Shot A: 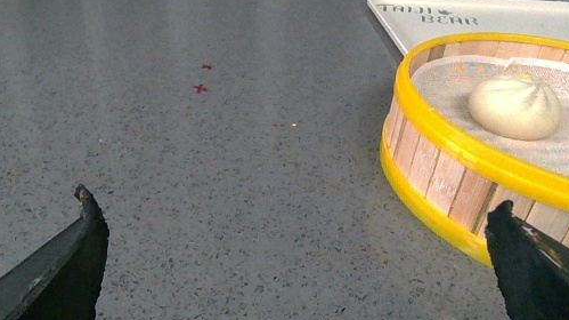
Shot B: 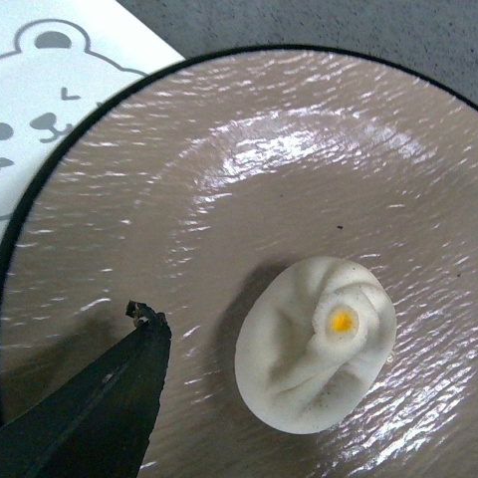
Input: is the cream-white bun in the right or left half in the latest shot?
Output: right
